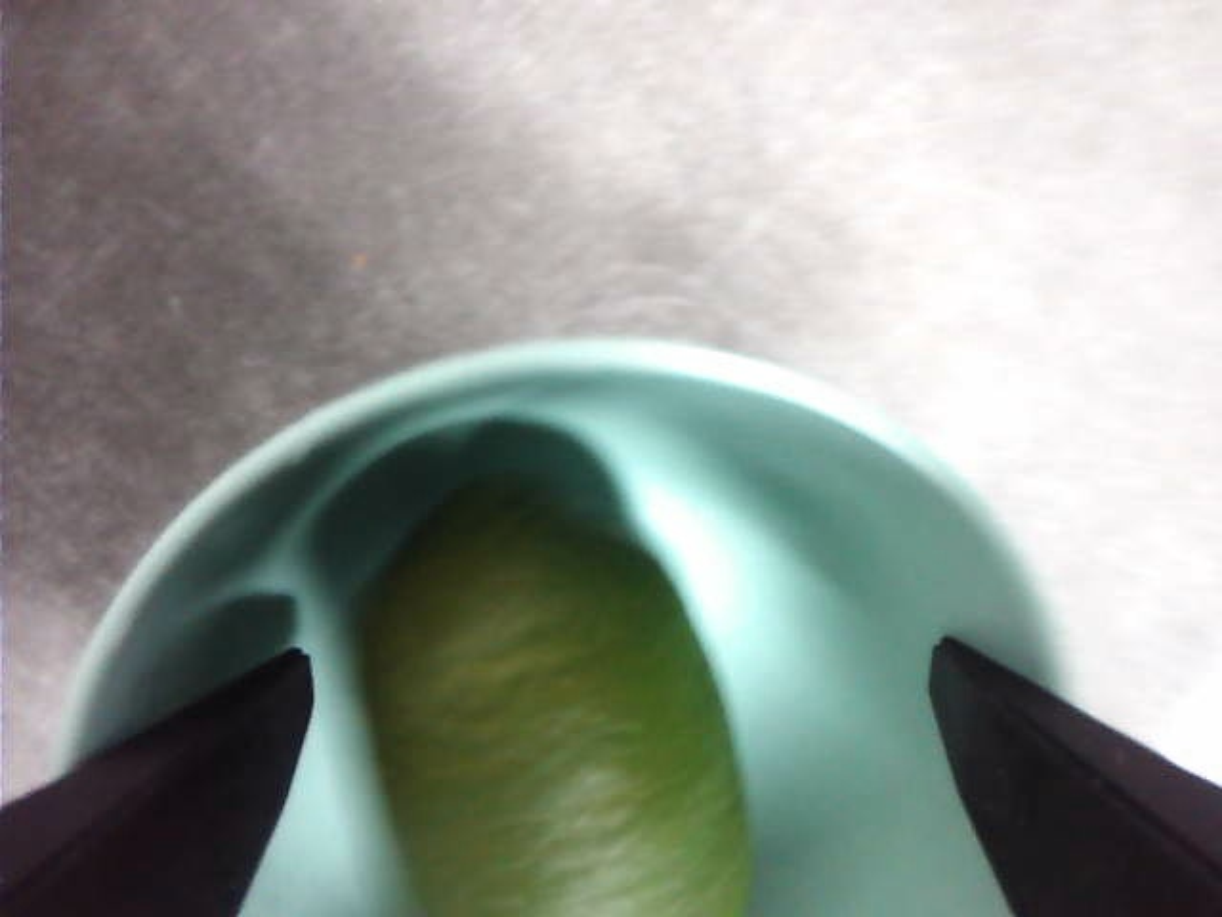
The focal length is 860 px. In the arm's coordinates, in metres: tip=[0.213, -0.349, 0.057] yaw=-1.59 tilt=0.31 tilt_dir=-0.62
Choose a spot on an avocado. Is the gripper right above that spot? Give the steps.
Avocado: at (556, 747)
Spot straight below the gripper: (632, 667)
Gap right in the picture ~ -0.012 m
Gap up in the picture ~ -0.005 m
Picture right, in the arm's axes = (cos(yaw), sin(yaw)) = (cos(-1.59), sin(-1.59)) = (-0.019, -1.000)
Picture up, in the arm's axes = (-sin(yaw), cos(yaw)) = (1.000, -0.019)
Move = gap right * picture right + gap up * picture up = -0.012 * (-0.019, -1.000) + (-0.005) * (1.000, -0.019) = (-0.005, 0.012) m
New position = tip + move = (0.213, -0.349) + (-0.005, 0.012) = (0.208, -0.337) m
Length of the move = sqrt((-0.005)**2 + 0.012**2) = 0.013 m
Lined up (within 0.02 m)? 0.013 < 0.02, so yes
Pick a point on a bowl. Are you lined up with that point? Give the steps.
Bowl: at (841, 575)
Spot straight below the gripper: (632, 667)
Gap right in the picture ~ 0.040 m
Gap up in the picture ~ 0.007 m
Picture right, in the arm's axes = (cos(yaw), sin(yaw)) = (cos(-1.59), sin(-1.59)) = (-0.019, -1.000)
Picture up, in the arm's axes = (-sin(yaw), cos(yaw)) = (1.000, -0.019)
Move = gap right * picture right + gap up * picture up = 0.040 * (-0.019, -1.000) + 0.007 * (1.000, -0.019) = (0.006, -0.040) m
New position = tip + move = (0.213, -0.349) + (0.006, -0.040) = (0.219, -0.389) m
Length of the move = sqrt(0.006**2 + (-0.040)**2) = 0.040 m
Lined up (within 0.02 m)? 0.040 >= 0.02, so no
